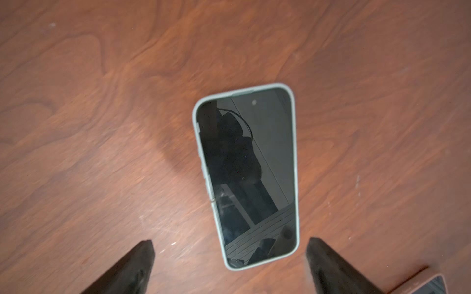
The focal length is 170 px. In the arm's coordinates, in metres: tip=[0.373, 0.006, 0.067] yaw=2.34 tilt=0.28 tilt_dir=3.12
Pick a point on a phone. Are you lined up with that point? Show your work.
Phone: at (246, 175)
Going straight down, the gripper lands at: (221, 200)
Error right in the image ≈ 0.021 m
Error up in the image ≈ 0.019 m
Image right, in the arm's axes = (cos(yaw), sin(yaw)) = (cos(2.34), sin(2.34)) = (-0.696, 0.718)
Image up, in the arm's axes = (-sin(yaw), cos(yaw)) = (-0.718, -0.696)
Move = error right * image right + error up * image up = 0.021 * (-0.696, 0.718) + 0.019 * (-0.718, -0.696) = (-0.028, 0.002) m
New position = tip + move = (0.373, 0.006) + (-0.028, 0.002) = (0.345, 0.008) m
Distance to move = sqrt((-0.028)^2 + 0.002^2) = 0.028 m
Lined up (within 0.02 m)? 0.028 >= 0.02, so no
